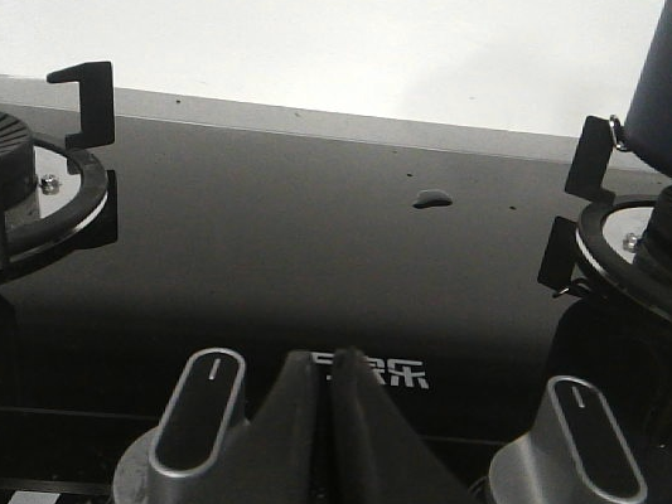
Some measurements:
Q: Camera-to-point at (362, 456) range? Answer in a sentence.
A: I'd estimate 8.0 cm.
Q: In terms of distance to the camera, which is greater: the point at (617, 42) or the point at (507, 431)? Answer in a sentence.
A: I think the point at (617, 42).
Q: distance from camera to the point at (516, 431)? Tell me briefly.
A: About 21.9 cm from the camera.
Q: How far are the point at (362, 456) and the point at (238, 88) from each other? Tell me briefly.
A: Looks like 50.0 cm.
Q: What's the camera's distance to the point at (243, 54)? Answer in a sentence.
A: It's roughly 52.7 cm from the lens.
